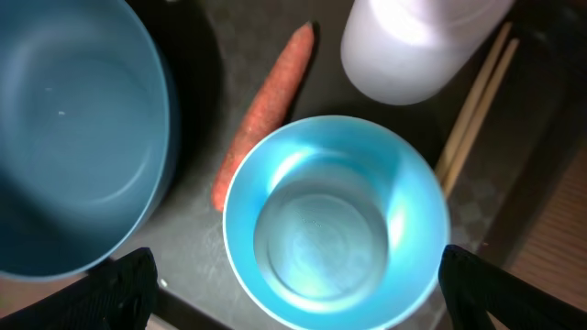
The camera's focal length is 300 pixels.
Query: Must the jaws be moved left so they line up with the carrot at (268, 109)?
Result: yes
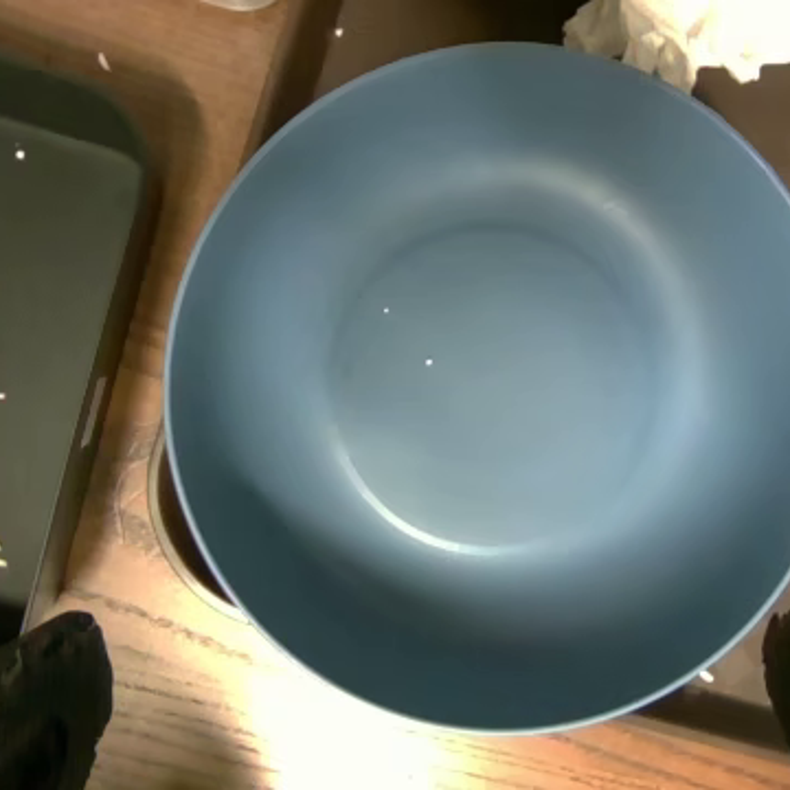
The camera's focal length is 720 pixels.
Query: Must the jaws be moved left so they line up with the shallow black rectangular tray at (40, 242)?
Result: yes
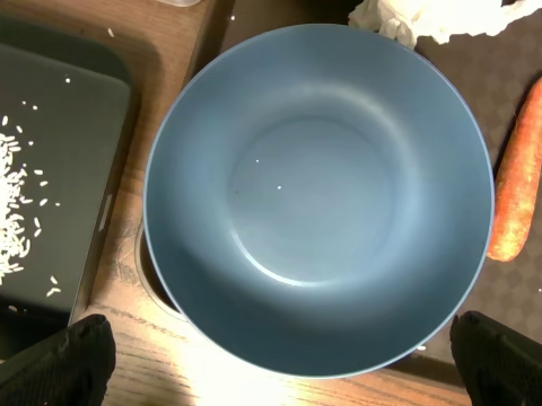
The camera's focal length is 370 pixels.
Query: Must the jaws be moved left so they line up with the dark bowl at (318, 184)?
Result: no
